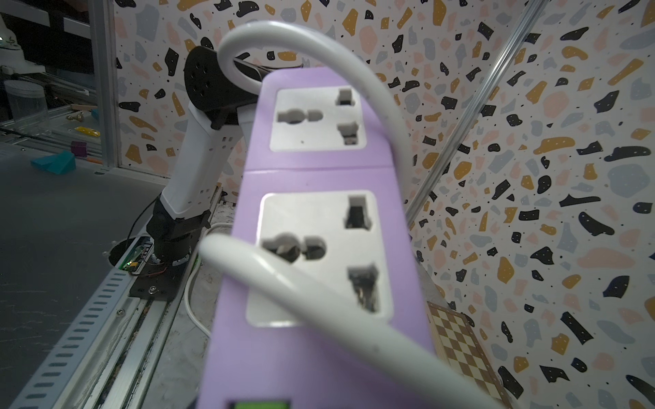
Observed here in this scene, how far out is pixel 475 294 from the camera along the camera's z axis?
0.66m

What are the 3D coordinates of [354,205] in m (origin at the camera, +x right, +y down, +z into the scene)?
(0.009, 0.001, 0.066)

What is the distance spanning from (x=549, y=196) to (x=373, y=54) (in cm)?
56.5

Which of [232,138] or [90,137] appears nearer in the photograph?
[232,138]

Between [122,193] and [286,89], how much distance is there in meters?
0.70

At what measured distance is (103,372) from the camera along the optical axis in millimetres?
313

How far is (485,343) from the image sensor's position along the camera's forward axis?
2.001 feet

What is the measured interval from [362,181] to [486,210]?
0.77m

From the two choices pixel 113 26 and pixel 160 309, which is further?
pixel 113 26

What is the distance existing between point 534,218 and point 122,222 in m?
0.97

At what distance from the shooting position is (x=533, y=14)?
0.64 metres

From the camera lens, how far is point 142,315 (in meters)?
0.39

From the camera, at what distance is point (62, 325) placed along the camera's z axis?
336 mm

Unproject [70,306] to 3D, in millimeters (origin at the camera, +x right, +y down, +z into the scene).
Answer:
(-394, 151, 357)

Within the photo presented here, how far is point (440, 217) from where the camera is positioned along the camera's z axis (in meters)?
0.82

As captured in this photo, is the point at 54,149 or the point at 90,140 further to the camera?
the point at 90,140

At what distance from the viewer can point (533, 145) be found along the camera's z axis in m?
0.60

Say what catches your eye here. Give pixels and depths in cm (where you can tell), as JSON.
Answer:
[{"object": "white cord", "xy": [319, 294]}, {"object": "lilac power strip", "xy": [319, 177], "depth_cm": 6.8}]
